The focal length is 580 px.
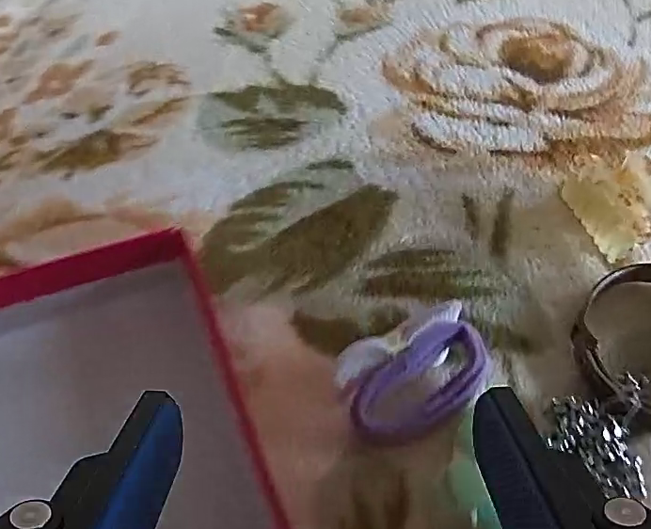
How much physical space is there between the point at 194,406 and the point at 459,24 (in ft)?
0.690

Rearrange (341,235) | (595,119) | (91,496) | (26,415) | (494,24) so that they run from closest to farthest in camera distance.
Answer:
(91,496) → (26,415) → (341,235) → (595,119) → (494,24)

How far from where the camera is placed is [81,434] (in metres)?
0.153

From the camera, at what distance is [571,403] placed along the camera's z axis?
6.48 inches

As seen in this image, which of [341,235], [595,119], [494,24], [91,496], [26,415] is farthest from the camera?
[494,24]

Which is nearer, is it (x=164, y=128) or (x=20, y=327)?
(x=20, y=327)

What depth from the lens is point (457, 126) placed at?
222 mm

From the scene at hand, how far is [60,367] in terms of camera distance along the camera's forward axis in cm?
16.3

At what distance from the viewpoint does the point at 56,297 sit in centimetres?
17.2

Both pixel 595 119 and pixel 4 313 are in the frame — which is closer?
pixel 4 313

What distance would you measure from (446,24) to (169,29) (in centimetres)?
13.5

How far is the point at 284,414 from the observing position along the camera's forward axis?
169mm

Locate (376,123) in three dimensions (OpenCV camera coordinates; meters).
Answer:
(0.020, -0.056, 0.225)

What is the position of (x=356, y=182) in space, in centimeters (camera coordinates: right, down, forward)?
(1.1, -3.0, 21.2)

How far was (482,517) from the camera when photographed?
146 mm

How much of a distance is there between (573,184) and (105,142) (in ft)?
0.623

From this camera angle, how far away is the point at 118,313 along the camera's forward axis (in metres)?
0.171

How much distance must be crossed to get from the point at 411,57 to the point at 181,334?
6.21 inches

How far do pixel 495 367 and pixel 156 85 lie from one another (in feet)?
0.607

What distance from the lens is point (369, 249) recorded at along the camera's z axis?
0.650ft

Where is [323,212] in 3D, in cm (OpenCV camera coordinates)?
(-0.1, -1.9, 20.6)

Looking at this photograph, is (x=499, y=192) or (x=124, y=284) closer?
(x=124, y=284)

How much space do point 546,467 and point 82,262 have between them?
0.139m
